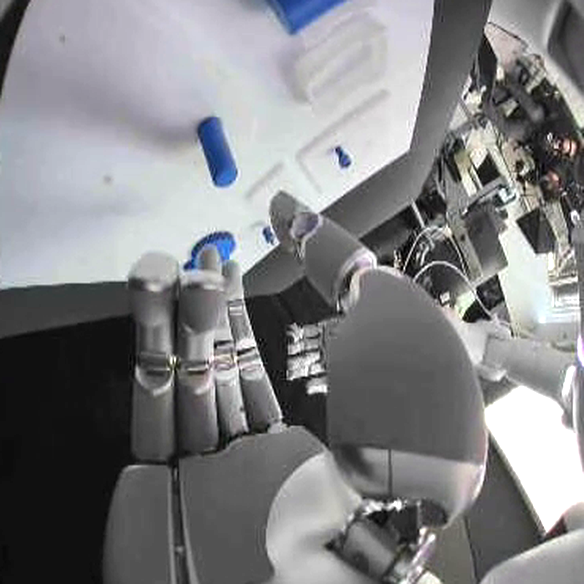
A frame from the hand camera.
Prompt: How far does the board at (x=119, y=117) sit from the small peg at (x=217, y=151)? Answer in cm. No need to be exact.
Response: 6 cm.

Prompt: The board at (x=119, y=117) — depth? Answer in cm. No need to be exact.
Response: 8 cm.

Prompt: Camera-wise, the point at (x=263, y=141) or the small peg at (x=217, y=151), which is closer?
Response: The small peg at (x=217, y=151).

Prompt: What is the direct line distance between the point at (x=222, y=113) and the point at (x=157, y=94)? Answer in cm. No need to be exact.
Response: 5 cm.

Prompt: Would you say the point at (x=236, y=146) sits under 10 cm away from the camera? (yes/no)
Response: No.

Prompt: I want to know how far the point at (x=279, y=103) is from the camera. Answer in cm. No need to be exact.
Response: 14 cm.

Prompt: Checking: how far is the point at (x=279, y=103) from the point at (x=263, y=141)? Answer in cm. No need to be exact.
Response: 3 cm.

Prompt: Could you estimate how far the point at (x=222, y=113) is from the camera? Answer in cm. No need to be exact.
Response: 13 cm.

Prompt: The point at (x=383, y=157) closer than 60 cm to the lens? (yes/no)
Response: Yes.

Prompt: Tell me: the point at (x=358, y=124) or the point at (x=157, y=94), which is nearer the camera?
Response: The point at (x=157, y=94).

